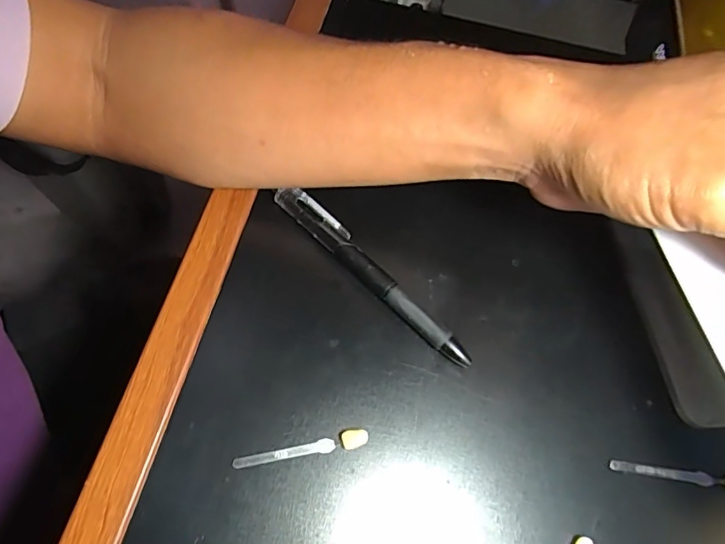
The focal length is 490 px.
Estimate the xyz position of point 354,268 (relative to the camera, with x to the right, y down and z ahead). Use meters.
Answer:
(-0.005, -0.002, 0.259)

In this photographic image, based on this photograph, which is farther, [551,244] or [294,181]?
[551,244]

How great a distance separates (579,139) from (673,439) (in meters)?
0.16

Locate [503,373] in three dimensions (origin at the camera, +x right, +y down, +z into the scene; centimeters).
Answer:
(6.9, 5.1, 25.2)

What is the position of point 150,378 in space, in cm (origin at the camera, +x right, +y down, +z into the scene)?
(-10.1, 5.1, 22.1)

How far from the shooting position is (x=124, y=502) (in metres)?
0.20

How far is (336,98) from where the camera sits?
0.22 m

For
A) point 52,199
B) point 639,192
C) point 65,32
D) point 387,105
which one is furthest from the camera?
point 52,199

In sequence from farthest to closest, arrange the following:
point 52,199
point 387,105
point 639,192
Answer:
point 52,199 > point 387,105 > point 639,192

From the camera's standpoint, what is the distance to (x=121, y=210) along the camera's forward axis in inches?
46.80

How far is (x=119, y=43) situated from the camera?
24.0cm

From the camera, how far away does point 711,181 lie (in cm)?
15.6

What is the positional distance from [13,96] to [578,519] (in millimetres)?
326

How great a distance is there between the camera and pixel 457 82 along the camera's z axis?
7.92 inches

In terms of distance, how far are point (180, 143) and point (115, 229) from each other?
1.09 m

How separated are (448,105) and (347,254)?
0.09 m

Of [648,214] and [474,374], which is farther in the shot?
[474,374]

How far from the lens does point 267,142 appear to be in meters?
0.23

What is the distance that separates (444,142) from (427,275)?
3.24 inches

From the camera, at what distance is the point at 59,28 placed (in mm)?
235

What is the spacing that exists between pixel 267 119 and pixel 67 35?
0.384ft

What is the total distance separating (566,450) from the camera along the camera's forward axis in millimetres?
238

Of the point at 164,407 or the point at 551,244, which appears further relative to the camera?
the point at 551,244
